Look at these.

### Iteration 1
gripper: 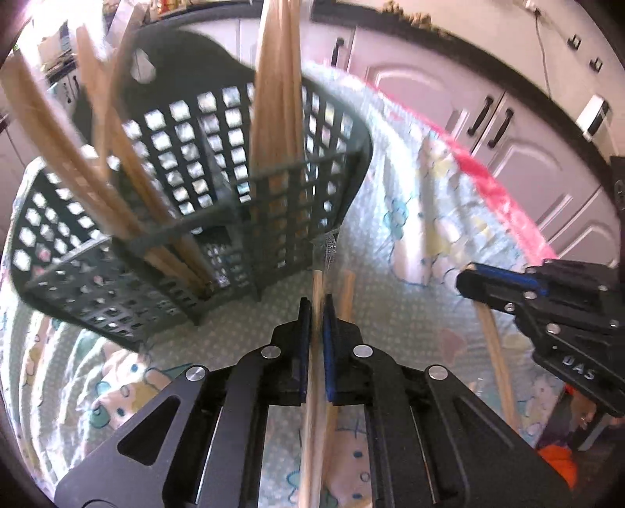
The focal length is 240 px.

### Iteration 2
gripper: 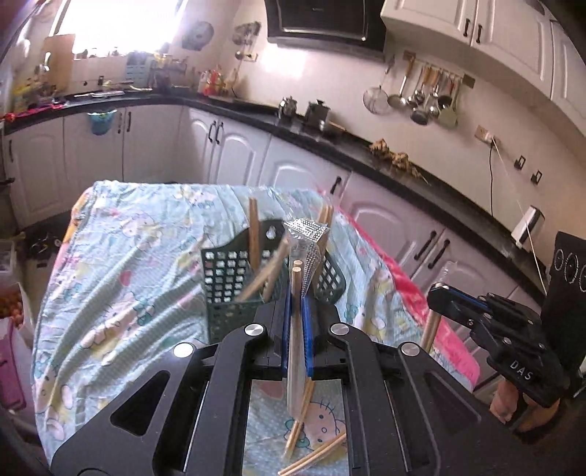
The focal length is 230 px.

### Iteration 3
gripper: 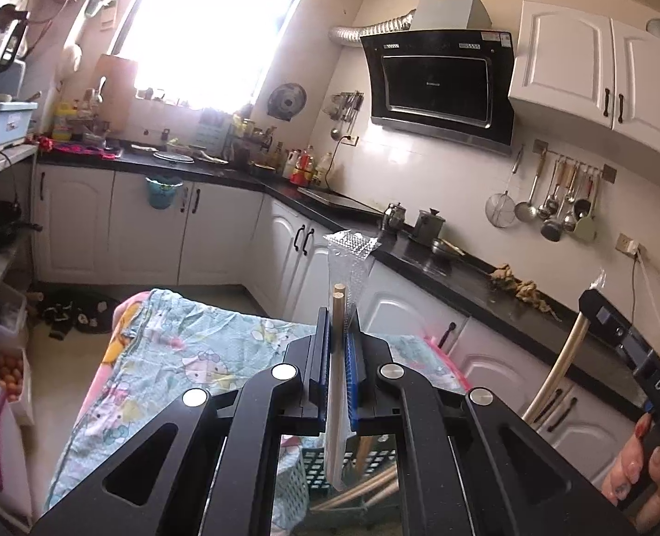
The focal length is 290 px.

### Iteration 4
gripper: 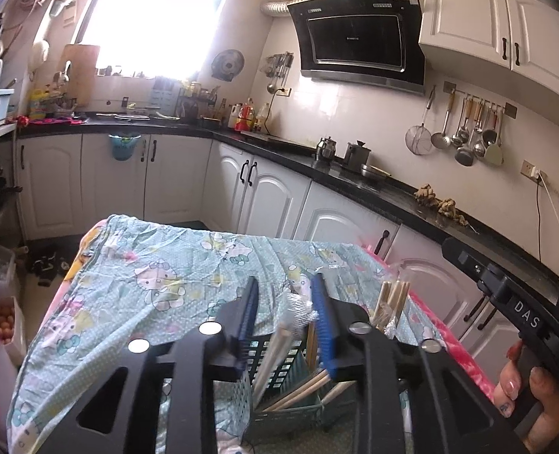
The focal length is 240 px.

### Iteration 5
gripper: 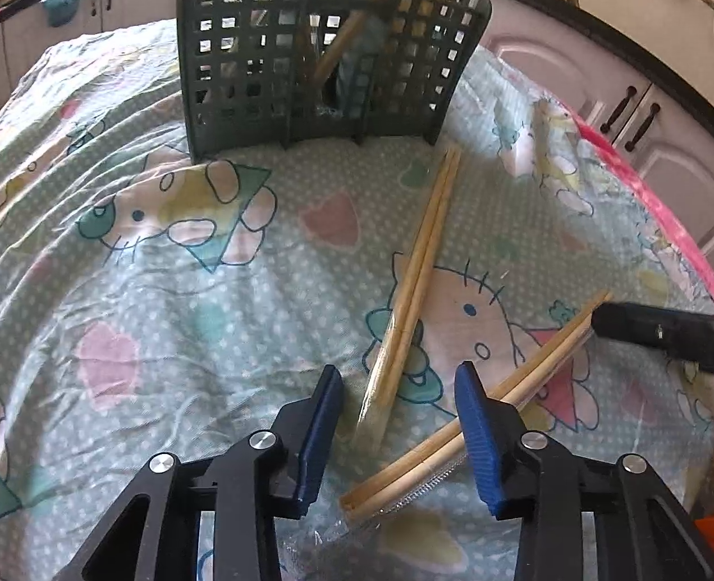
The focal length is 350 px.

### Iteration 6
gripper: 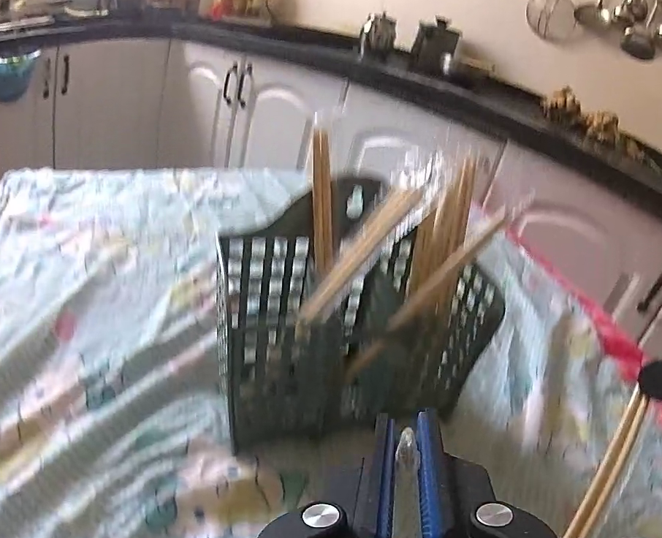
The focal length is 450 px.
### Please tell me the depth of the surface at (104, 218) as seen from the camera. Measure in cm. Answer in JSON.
{"answer_cm": 48.8}

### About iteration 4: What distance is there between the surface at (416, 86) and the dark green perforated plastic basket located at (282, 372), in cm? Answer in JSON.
{"answer_cm": 134.2}

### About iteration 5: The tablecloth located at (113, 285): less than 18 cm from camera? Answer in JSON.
{"answer": true}

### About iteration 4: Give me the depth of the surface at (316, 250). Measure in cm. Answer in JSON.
{"answer_cm": 64.6}

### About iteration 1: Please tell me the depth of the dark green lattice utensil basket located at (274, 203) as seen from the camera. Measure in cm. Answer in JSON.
{"answer_cm": 9.8}

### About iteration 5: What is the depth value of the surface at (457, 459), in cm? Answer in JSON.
{"answer_cm": 10.7}

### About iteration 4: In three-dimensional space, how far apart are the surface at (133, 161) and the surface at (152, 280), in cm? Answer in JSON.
{"answer_cm": 105.7}

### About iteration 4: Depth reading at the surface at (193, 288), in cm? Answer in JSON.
{"answer_cm": 38.9}

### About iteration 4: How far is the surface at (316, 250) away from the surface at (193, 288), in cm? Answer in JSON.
{"answer_cm": 36.3}

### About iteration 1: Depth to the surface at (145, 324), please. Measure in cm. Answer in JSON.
{"answer_cm": 12.2}

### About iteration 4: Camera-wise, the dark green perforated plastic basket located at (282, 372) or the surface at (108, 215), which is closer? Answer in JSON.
{"answer": "dark green perforated plastic basket located at (282, 372)"}

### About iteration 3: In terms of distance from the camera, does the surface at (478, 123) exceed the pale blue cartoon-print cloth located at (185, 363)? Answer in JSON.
{"answer": true}

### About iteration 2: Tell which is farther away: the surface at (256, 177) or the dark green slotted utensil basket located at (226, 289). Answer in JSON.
{"answer": "surface at (256, 177)"}

